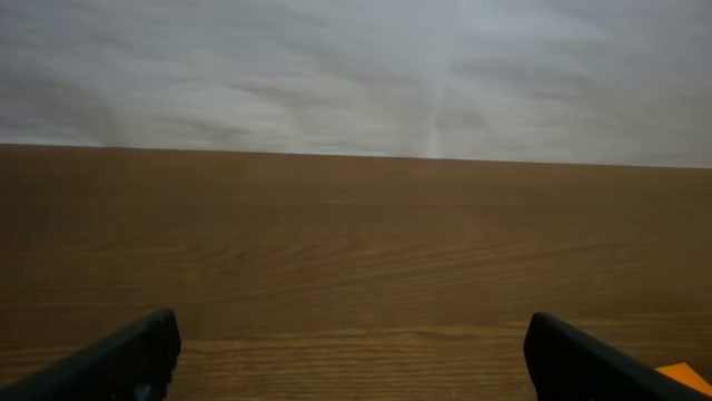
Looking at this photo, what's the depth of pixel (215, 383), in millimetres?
It's about 257 mm away.
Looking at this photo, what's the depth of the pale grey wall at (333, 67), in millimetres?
It's about 565 mm away.
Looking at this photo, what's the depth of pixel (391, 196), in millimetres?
It's about 528 mm away.
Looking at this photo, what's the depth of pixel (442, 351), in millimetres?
It's about 301 mm away.
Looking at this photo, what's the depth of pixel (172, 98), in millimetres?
It's about 554 mm away.
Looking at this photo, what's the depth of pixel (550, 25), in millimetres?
It's about 577 mm away.
